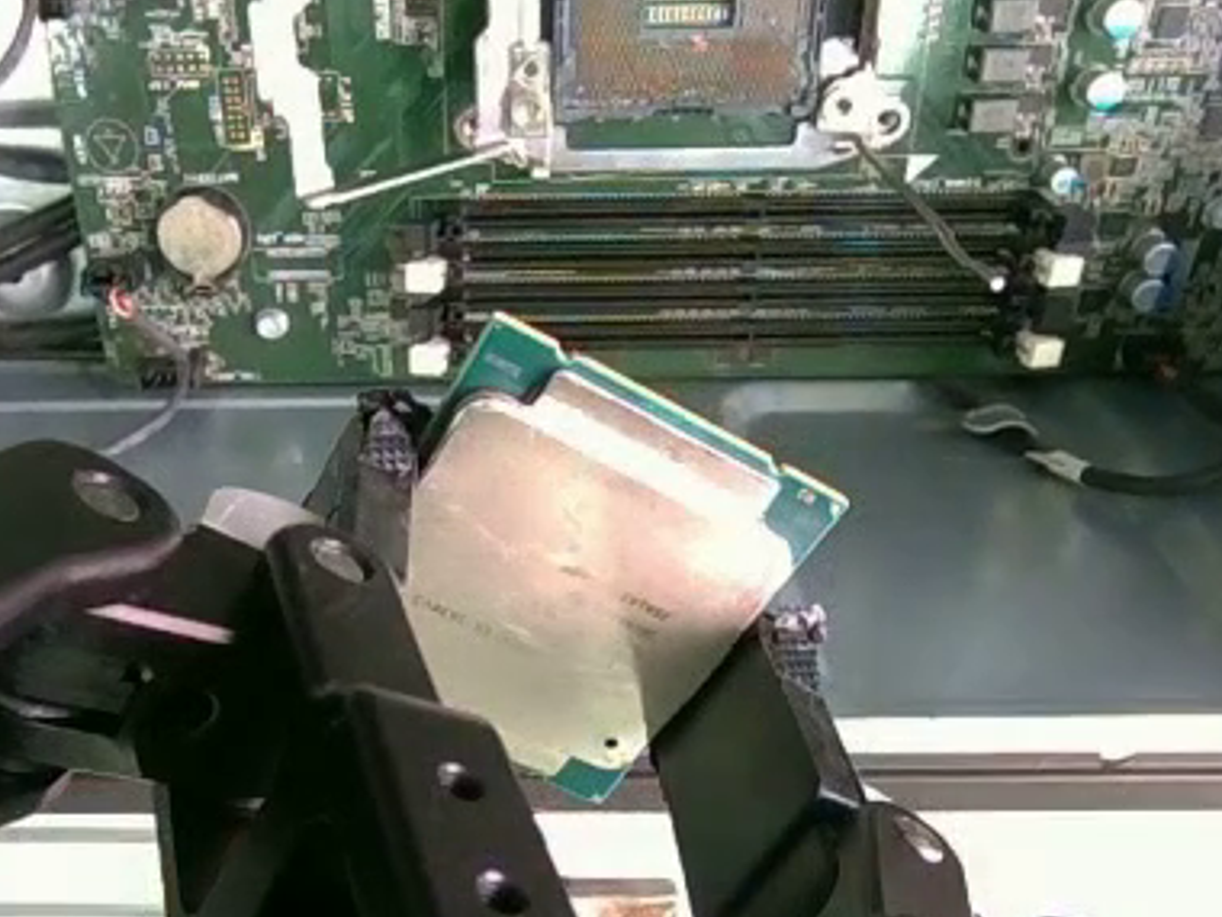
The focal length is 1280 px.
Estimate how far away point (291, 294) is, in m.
0.32
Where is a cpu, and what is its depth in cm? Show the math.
Position in the image: (615, 590)
Edge pixels: (413, 487), (725, 653)
Size in the image = sqrt((725 - 413)^2 + (653 - 487)^2) = 353 px
Actual size ≈ 4.3 cm
Depth = focal length * actual size / size in the image = 1280 * 4.3 / 353 = 15.6 cm
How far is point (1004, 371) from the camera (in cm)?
31.9
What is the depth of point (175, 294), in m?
0.32
